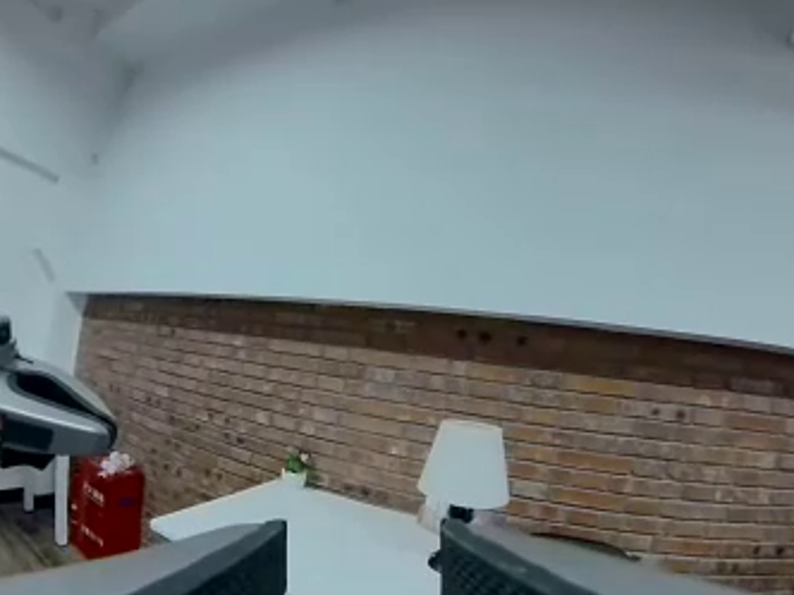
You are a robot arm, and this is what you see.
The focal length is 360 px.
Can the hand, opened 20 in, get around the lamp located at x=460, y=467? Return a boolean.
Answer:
true
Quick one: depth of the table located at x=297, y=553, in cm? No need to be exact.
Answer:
Maybe 79 cm.
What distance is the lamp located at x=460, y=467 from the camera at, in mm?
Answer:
Estimated at 753 mm.
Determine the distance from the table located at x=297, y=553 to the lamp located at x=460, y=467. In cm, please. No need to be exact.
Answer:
approx 44 cm
